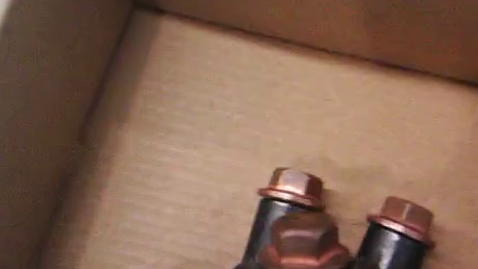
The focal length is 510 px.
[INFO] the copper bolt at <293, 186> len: 1.6 centimetres
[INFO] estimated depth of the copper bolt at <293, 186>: 14.3 centimetres
